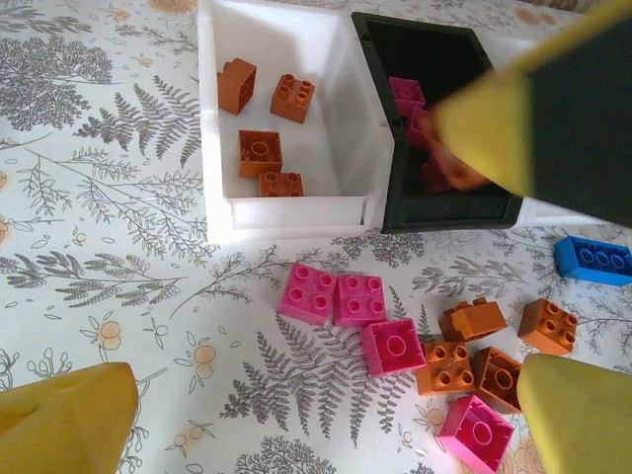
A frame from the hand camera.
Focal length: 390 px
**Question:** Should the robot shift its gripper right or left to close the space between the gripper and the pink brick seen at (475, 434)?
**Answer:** Right.

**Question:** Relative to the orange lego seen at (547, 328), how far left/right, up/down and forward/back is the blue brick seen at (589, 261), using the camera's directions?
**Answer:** Right 6.6 cm / up 4.6 cm / forward 4.9 cm.

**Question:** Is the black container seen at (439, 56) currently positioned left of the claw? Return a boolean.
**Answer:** False

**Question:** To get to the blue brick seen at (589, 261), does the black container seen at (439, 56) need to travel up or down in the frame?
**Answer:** Down.

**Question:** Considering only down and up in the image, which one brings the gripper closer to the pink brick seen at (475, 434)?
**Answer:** Down.

